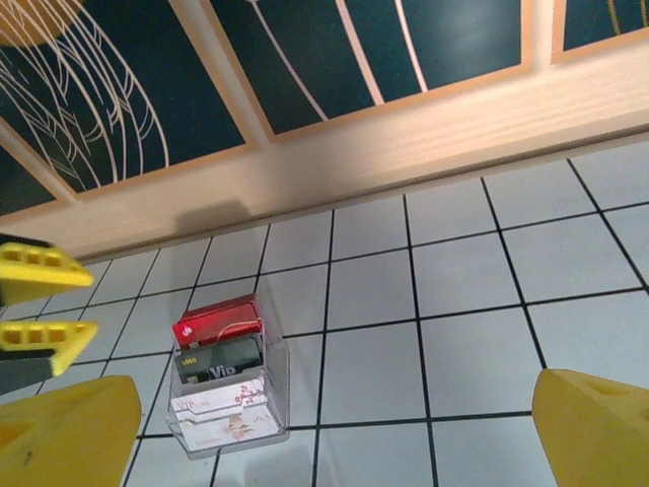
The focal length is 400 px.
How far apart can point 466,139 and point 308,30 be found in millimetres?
239

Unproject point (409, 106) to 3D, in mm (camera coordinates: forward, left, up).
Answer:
(494, -105, 175)

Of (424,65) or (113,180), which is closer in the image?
(424,65)

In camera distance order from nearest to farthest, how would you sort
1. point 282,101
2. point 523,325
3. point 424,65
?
1. point 523,325
2. point 424,65
3. point 282,101

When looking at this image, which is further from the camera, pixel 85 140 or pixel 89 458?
pixel 85 140

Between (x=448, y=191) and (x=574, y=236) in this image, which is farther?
(x=448, y=191)

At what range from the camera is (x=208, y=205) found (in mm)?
630

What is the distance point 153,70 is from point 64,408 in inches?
19.84

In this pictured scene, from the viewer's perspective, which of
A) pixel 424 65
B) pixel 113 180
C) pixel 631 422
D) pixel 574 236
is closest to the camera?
pixel 631 422

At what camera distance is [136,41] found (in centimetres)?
46.1

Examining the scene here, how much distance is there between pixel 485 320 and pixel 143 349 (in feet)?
1.346

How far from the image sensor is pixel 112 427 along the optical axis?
8.3cm

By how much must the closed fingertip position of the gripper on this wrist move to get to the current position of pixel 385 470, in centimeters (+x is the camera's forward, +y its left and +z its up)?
(22.8, -4.8, -14.5)

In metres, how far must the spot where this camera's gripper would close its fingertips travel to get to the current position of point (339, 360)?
0.321

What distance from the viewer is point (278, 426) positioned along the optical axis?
1.184ft

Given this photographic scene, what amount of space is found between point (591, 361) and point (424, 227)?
0.731ft

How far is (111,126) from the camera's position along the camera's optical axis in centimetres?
54.4

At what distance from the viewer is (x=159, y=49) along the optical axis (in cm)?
46.6

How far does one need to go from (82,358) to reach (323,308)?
34.7cm

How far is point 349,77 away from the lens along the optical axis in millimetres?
475

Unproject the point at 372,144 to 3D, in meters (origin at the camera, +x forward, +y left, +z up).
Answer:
(0.534, -0.065, 0.137)

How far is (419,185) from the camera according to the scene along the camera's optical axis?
0.547 meters

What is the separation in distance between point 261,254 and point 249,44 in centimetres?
26.2

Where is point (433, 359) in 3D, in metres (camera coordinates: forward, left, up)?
(0.371, -0.101, -0.104)

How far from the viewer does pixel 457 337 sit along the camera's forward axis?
1.237 ft

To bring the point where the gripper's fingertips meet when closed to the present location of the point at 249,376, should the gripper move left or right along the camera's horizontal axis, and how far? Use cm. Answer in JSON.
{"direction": "left", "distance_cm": 7.0}

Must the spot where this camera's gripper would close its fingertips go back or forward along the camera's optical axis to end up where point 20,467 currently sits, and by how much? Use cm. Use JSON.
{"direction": "back", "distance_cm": 3.3}
